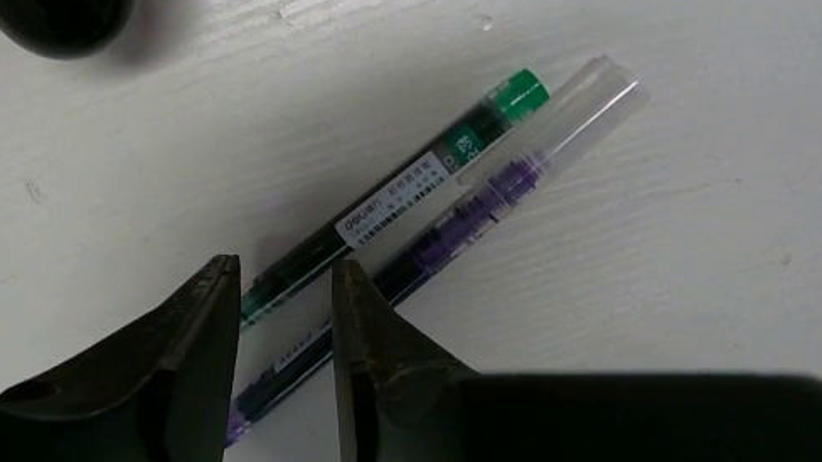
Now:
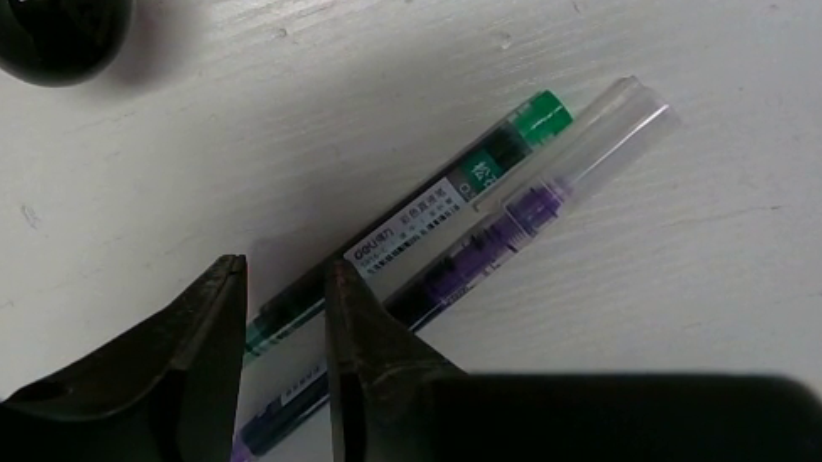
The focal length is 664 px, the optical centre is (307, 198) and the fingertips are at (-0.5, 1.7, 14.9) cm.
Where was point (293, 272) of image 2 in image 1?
[287, 243]
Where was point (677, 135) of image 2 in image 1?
[647, 111]
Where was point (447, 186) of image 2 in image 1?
[432, 159]
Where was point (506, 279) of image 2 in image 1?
[488, 248]
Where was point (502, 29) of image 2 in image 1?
[484, 12]
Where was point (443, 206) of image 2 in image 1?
[429, 178]
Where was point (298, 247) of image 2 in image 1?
[292, 217]
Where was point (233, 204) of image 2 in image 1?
[229, 179]
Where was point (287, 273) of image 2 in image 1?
[281, 243]
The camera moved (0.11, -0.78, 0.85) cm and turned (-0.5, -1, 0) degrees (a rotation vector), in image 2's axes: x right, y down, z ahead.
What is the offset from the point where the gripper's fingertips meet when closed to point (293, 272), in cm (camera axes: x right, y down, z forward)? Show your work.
Match in image 1: (287, 243)
Lens distortion: small
With the camera's turn undone = (287, 243) rotated by (0.5, 1, 0) degrees = (299, 237)
Disparity in y = 237 - 272 = -35 px
Pixels from centre = 237 - 198 = 39 px
Depth = (focal length * move down - pixels from centre * move ahead) / disparity = (664 * (-0.78) - 39 * 0.85) / (-35) = (-517.92 - 33.15) / (-35) = -551.07 / (-35) = 15.7 cm
Right of the camera = (x - centre x) * depth / focal length = (293 - 307) * 15.7 / 664 = -0.3 cm
Down from the camera = (y - centre y) * depth / focal length = (272 - 198) * 15.7 / 664 = 1.7 cm
Offset = (right, down, depth) - fingertips = (-0.3, 1.7, 15.7) - (-0.5, 1.7, 14.9) = (0.2, 0.0, 0.8) cm
Between the fingers? yes
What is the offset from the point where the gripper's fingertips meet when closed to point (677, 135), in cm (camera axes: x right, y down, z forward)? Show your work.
Match in image 1: (647, 111)
Lens distortion: small
With the camera's turn undone = (647, 111) rotated by (0.5, 1, 0) degrees = (662, 104)
Disparity in y = 104 - 135 = -31 px
Pixels from centre = 104 - 198 = -94 px
Depth = (focal length * move down - pixels from centre * move ahead) / disparity = (664 * (-0.78) - (-94) * 0.85) / (-31) = (-517.92 - (-79.9)) / (-31) = -438.02 / (-31) = 14.1 cm
Right of the camera = (x - centre x) * depth / focal length = (677 - 307) * 14.1 / 664 = 7.9 cm
Down from the camera = (y - centre y) * depth / focal length = (135 - 198) * 14.1 / 664 = -1.3 cm
Offset = (right, down, depth) - fingertips = (7.9, -1.3, 14.1) - (-0.5, 1.7, 14.9) = (8.4, -3.0, -0.8) cm
Between the fingers? no
